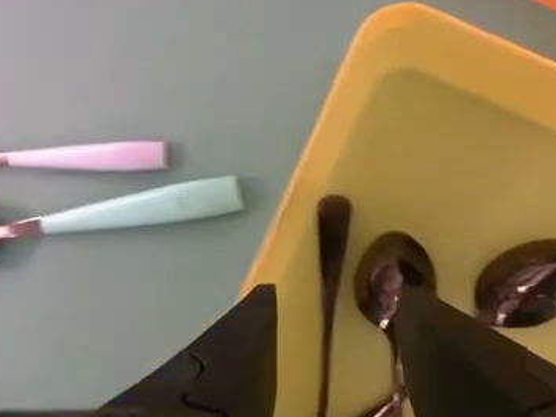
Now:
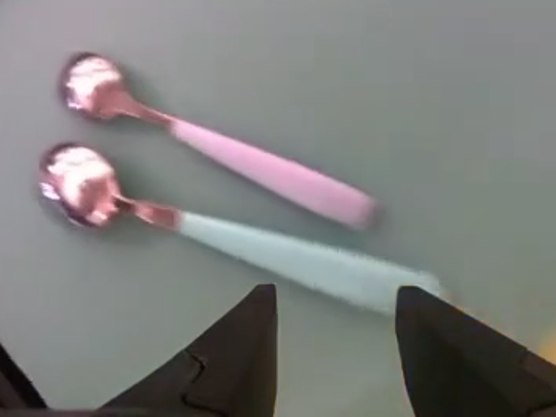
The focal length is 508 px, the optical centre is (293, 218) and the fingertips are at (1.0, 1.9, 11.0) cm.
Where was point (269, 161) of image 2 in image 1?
[82, 151]
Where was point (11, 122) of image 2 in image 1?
out of view
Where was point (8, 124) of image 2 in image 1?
out of view
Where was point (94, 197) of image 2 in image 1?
out of view
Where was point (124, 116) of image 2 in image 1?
out of view
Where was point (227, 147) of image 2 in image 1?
[49, 156]
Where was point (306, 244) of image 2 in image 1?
[135, 194]
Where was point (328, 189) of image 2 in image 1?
[133, 150]
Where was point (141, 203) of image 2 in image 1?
[9, 226]
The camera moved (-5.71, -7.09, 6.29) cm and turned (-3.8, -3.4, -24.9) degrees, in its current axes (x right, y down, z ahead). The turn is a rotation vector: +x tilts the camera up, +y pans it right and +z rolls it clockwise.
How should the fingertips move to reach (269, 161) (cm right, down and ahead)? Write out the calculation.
Same point in image 1: (82, 151)
Lens distortion: small
Corrected for the turn = (82, 151) rotated by (3.8, 3.4, 24.9) degrees = (167, 43)
Parallax in y = 43 - 161 = -118 px
Pixels from centre = 43 - 218 = -175 px
Depth = (focal length * move down - pixels from centre * move ahead) / parallax = (508 * (-7.09) - (-175) * 6.29) / (-118) = (-3601.72 - (-1100.75)) / (-118) = -2500.97 / (-118) = 21.2 cm
Right of the camera = (x - centre x) * depth / focal length = (269 - 293) * 21.2 / 508 = -1.0 cm
Down from the camera = (y - centre y) * depth / focal length = (161 - 218) * 21.2 / 508 = -2.4 cm
From the fingertips = (right, down, depth) - fingertips = (-1.0, -2.4, 21.2) - (1.0, 1.9, 11.0) = (-2.0, -4.3, 10.2) cm
Between the fingers? no
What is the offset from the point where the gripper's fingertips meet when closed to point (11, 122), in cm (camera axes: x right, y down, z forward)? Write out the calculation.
Same point in image 1: out of view, so can't triangulate
Estimated depth: about 24.5 cm
Right of the camera = (x - centre x) * depth / focal length = (11 - 293) * 24.5 / 508 = -13.6 cm
Down from the camera = (y - centre y) * depth / focal length = (122 - 218) * 24.5 / 508 = -4.6 cm
From the fingertips = (right, down, depth) - fingertips = (-13.6, -4.6, 24.5) - (1.0, 1.9, 11.0) = (-14.6, -6.5, 13.5) cm
Between the fingers? no
